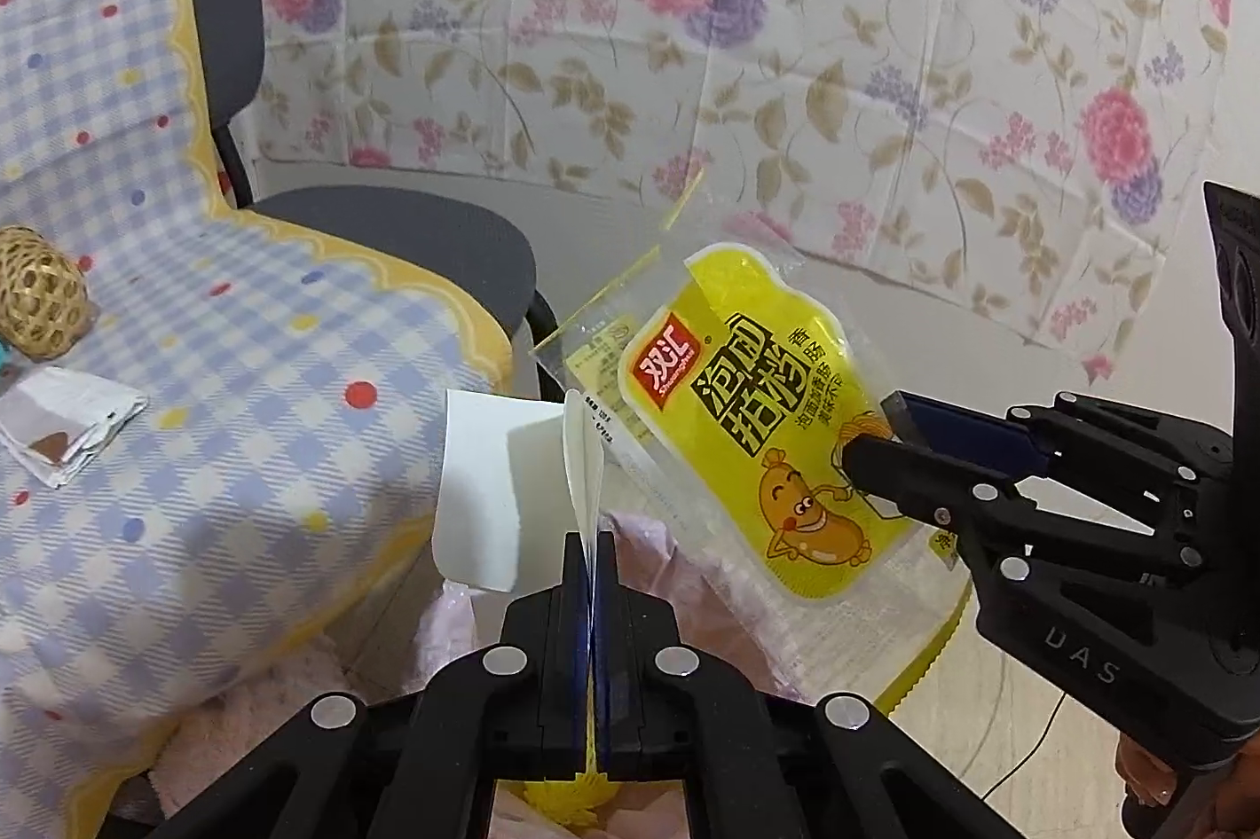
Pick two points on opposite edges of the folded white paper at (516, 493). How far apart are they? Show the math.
Actual span ≈ 3.9 cm
Opposite edges: (440, 487), (597, 501)
Apparent span = √((597 − 440)² + (501 − 487)²) = 158 px
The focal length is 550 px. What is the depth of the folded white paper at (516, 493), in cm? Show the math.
Depth = focal length × actual span / apparent span = 550 × 3.9 / 158 = 13.6 cm
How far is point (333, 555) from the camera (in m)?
0.214
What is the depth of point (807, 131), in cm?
45.3
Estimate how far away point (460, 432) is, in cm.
13.3
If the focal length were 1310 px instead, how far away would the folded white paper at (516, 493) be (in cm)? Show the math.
Depth = focal length × actual span / apparent span = 1310 × 3.9 / 158 = 32.3 cm
